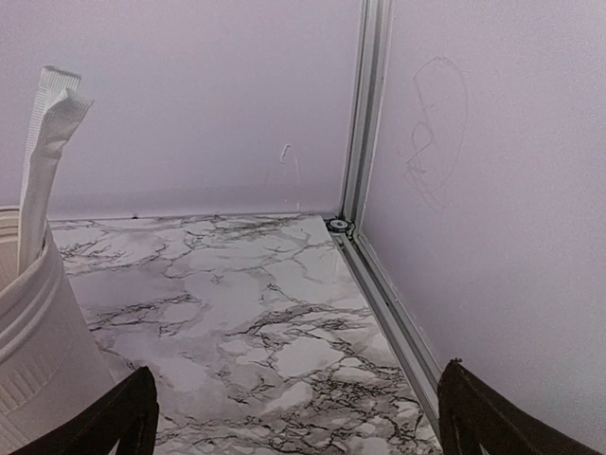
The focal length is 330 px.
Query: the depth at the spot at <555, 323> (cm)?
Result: Around 16.8 cm.
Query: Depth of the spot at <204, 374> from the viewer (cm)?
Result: The spot at <204, 374> sits about 23.2 cm away.
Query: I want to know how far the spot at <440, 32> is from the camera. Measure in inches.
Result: 10.9 in, roughly.
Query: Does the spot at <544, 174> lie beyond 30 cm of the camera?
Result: No.
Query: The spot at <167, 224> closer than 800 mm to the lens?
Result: Yes.
